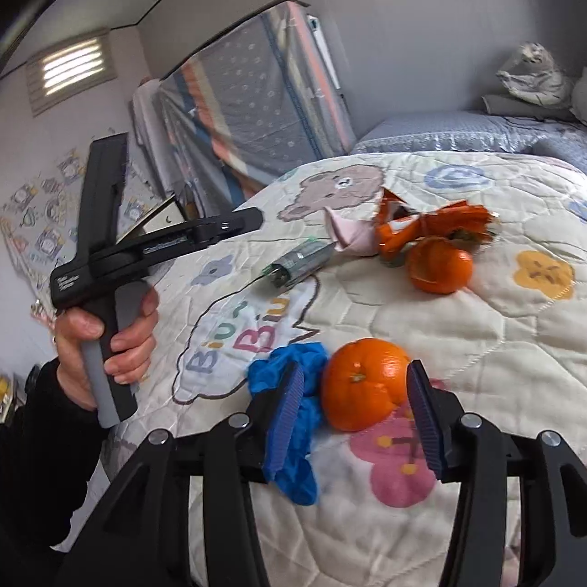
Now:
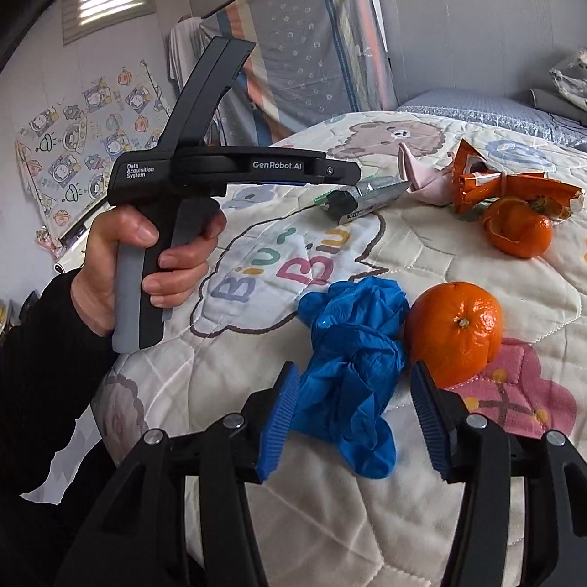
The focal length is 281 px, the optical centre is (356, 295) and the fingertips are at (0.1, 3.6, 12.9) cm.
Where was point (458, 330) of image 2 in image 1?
[354, 385]
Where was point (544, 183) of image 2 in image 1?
[458, 215]
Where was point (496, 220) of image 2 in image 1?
[418, 262]
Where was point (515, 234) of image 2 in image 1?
[434, 274]
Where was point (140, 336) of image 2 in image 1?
[117, 411]
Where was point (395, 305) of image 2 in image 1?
[314, 366]
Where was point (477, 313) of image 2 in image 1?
[375, 366]
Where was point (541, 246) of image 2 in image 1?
[463, 279]
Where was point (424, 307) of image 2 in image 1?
[331, 368]
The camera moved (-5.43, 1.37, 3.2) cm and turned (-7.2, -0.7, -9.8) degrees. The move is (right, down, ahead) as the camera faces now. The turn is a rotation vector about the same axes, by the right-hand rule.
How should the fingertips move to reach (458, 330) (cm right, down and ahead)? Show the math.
Match in image 1: (354, 385)
Lens distortion: small
Corrected for the turn = (354, 385) rotated by (7.2, 0.7, 9.8) degrees = (346, 346)
Parallax in x = 346 - 458 = -112 px
Pixels from centre = 346 - 356 = -10 px
Depth = (focal length * move right - pixels from centre * move ahead) / parallax = (281 * (-5.43) - (-10) * 3.2) / (-112) = (-1525.83 - (-32)) / (-112) = -1493.83 / (-112) = 13.3 cm
Right of the camera ≈ 5.1 cm
Down from the camera ≈ 1.8 cm
From the fingertips = (right, down, depth) - fingertips = (5.1, 1.8, 13.3) - (0.1, 3.6, 12.9) = (5.0, -1.8, 0.4) cm
If I closed now, would that point be between the fingertips? no
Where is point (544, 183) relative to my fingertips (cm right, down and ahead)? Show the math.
Match in image 1: (458, 215)
Lens distortion: too large to triangulate
Depth ≈ 18.1 cm
Right of the camera ≈ 15.7 cm
Down from the camera ≈ -9.3 cm
From the fingertips = (right, down, depth) - fingertips = (15.7, -9.3, 18.1) - (0.1, 3.6, 12.9) = (15.6, -12.9, 5.2) cm
If I closed now, would that point be between the fingertips? no
